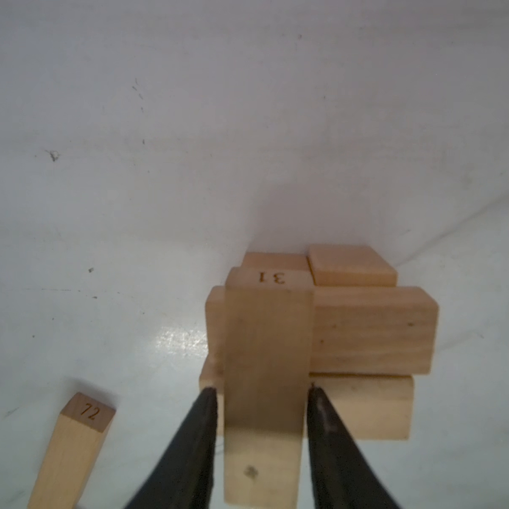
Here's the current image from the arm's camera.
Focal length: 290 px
**The plain light-tan wood block near (x=85, y=418): still ahead of the fingertips after they advance 5.2 cm in the direction they face? Reply YES or NO.**
NO

**Find how much the plain light-tan wood block near (x=85, y=418) is above or below the end effector axis, per the wrist camera. Answer in a sentence.**
Moving 6.0 cm down aligns it.

**What's the horizontal offset of the plain light-tan wood block near (x=85, y=418) from the tool tip in this view? Tell me briefly.**
From here, 9.3 cm to the left.

